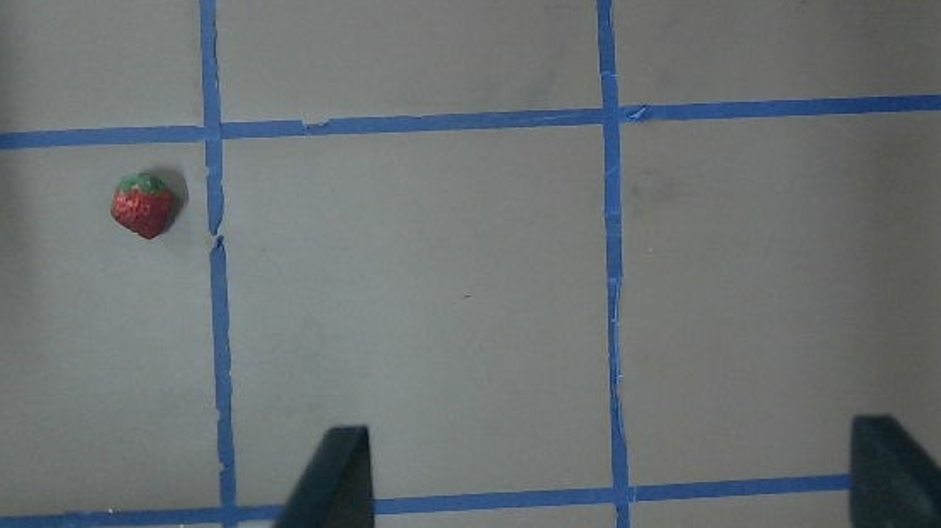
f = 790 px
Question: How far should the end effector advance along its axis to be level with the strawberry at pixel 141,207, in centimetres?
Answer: Approximately 29.3 centimetres.

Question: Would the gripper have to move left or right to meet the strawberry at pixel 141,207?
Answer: Left.

